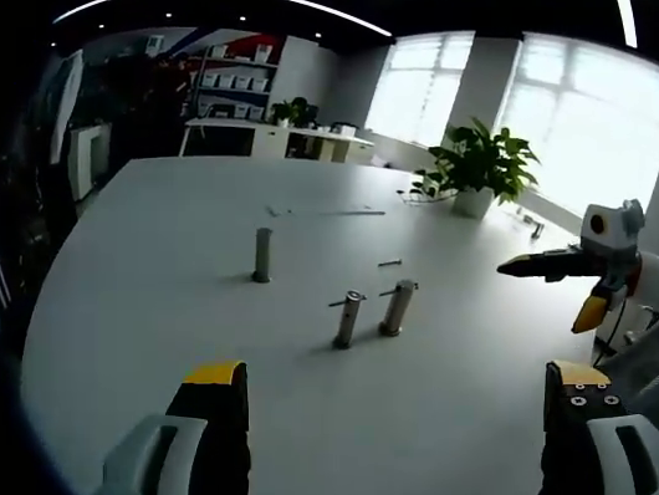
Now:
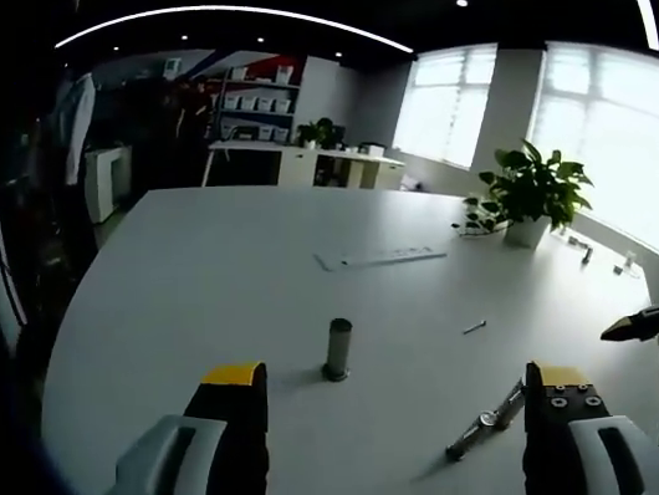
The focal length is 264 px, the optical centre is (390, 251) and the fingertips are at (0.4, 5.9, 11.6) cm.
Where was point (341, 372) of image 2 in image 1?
[264, 275]
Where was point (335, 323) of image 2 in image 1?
[260, 231]
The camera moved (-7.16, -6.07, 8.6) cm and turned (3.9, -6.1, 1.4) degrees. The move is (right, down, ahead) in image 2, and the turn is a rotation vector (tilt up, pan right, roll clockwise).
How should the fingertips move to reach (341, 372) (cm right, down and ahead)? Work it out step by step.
In image 1: (264, 275)
Lens distortion: too large to triangulate
Estimated depth ≈ 22.8 cm
Right of the camera ≈ -4.7 cm
Down from the camera ≈ 11.5 cm
From the fingertips = (right, down, depth) − fingertips = (-4.7, 11.5, 22.8) − (0.4, 5.9, 11.6) = (-5.1, 5.6, 11.2) cm
Would the fingertips close on that exact spot? no
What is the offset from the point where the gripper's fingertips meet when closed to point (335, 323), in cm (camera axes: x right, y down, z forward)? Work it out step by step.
In image 1: (260, 231)
Lens distortion: too large to triangulate
Estimated depth ≈ 21.3 cm
Right of the camera ≈ -4.7 cm
Down from the camera ≈ 6.1 cm
From the fingertips = (right, down, depth) − fingertips = (-4.7, 6.1, 21.3) − (0.4, 5.9, 11.6) = (-5.1, 0.2, 9.7) cm
Would the fingertips close on that exact spot? no
